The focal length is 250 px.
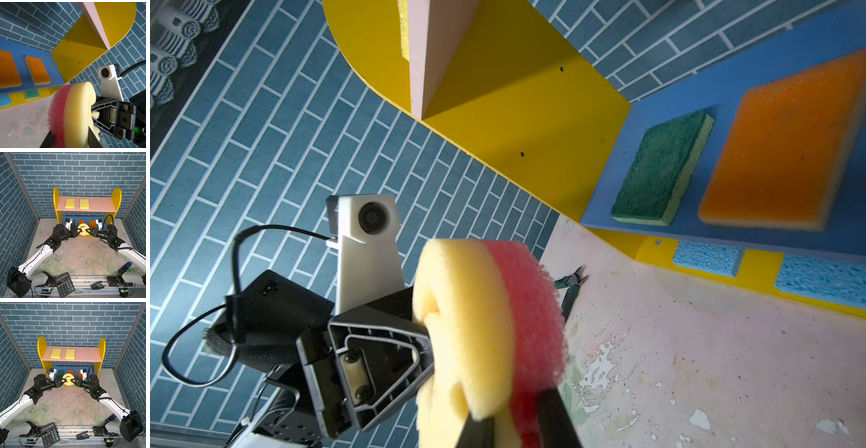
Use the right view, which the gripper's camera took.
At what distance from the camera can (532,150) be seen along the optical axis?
356 millimetres

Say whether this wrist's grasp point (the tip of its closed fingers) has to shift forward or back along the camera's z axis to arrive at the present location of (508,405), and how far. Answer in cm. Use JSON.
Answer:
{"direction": "back", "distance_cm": 2.7}

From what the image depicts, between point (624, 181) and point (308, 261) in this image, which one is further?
point (308, 261)

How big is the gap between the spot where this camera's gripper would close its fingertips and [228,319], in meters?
0.203

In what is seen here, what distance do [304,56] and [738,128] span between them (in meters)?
0.788

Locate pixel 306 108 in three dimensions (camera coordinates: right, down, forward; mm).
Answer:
(-464, -263, 561)

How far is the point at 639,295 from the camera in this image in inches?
16.50

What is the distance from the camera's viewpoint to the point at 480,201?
73.0 centimetres

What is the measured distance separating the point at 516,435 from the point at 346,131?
71.6 centimetres

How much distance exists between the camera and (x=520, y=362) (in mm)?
71

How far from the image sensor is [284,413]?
20.1 centimetres

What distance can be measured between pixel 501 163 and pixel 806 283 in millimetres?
341

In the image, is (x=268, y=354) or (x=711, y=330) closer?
(x=268, y=354)

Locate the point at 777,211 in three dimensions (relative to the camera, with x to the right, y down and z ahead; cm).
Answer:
(17.9, -1.5, 17.1)

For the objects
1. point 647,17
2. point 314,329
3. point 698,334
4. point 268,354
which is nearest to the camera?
point 314,329

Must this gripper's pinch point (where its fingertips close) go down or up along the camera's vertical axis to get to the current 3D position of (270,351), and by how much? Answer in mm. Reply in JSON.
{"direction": "down", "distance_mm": 28}

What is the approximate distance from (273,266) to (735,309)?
839 millimetres

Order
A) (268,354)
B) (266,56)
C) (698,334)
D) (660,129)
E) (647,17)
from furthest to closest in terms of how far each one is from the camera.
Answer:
(266,56) → (647,17) → (698,334) → (660,129) → (268,354)

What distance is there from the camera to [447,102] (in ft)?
1.013

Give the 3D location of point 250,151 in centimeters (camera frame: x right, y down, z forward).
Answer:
(-55.4, -16.4, 53.0)

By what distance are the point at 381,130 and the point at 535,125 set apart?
1.504ft

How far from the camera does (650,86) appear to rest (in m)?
0.536

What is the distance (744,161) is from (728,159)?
1.2 cm

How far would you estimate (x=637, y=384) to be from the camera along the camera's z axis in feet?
1.184

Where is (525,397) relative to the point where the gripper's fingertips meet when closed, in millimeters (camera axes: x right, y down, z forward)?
(4, -9, -26)

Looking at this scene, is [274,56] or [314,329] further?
[274,56]

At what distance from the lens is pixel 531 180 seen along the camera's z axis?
0.360 meters
